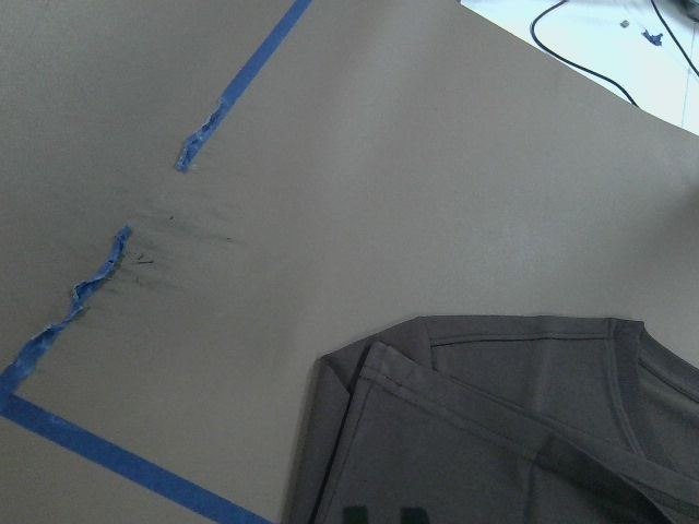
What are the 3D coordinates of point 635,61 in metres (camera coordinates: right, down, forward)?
(0.356, -0.254, 0.633)

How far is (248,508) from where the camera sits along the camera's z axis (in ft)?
0.772

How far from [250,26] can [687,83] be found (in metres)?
0.585

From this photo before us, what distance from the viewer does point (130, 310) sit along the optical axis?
25.4cm

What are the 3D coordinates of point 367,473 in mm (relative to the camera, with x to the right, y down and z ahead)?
(9, 104, 254)

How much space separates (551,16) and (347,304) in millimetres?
526

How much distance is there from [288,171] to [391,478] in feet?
0.600

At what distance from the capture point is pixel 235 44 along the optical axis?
336 millimetres

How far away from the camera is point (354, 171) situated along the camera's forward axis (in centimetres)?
32.3

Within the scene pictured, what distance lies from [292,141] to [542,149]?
0.188 metres

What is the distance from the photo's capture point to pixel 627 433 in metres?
0.304

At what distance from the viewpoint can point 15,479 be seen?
0.215 m

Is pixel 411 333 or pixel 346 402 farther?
pixel 411 333

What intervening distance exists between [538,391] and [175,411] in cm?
20.2

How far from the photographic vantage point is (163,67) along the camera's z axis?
0.314 m

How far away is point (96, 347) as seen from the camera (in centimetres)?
24.4

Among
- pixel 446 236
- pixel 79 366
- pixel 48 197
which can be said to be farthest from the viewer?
pixel 446 236

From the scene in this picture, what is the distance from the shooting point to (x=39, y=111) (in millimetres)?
281

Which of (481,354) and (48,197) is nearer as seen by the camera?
(48,197)

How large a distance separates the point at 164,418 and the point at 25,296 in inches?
3.52

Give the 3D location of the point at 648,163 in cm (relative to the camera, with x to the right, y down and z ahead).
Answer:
(23.7, -8.1, 40.2)

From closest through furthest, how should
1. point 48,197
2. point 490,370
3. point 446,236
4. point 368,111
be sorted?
1. point 48,197
2. point 490,370
3. point 446,236
4. point 368,111

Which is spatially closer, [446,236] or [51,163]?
[51,163]
